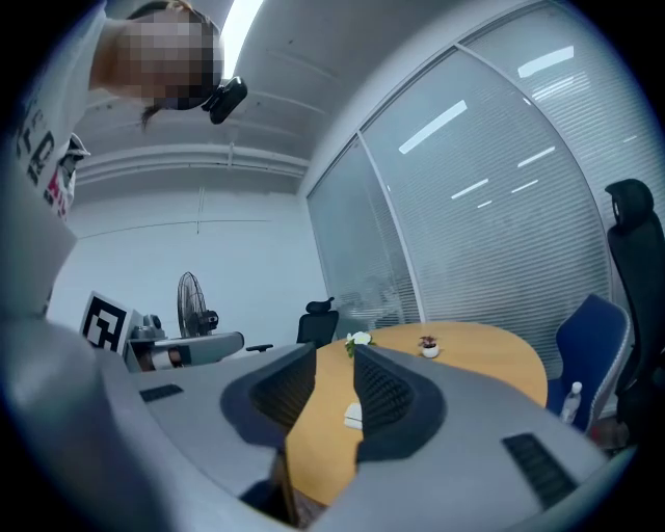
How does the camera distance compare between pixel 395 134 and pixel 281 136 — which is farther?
pixel 281 136

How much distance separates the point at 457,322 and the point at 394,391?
0.952 meters

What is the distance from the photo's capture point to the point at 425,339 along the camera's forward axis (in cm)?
50.9

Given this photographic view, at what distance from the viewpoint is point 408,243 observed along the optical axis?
0.975m

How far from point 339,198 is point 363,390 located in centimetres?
160.5

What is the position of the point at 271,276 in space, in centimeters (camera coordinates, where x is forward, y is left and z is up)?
(170.1, 71.9, -12.5)

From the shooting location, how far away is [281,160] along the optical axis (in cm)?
167.4

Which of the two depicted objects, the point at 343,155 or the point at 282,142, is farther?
the point at 282,142

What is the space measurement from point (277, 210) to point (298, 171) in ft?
1.991

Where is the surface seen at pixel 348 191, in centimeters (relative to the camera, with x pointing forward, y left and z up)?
(138.3, -12.8, 69.9)

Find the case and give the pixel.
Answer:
(355, 417)

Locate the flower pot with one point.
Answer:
[360, 340]

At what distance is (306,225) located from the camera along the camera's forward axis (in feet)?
6.760

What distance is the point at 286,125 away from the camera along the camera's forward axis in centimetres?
180.5

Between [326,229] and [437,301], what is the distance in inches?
51.28

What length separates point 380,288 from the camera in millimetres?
1215

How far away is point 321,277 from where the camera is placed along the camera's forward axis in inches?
76.05

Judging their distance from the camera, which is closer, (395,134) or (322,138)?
(395,134)

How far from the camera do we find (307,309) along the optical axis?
5.248 feet
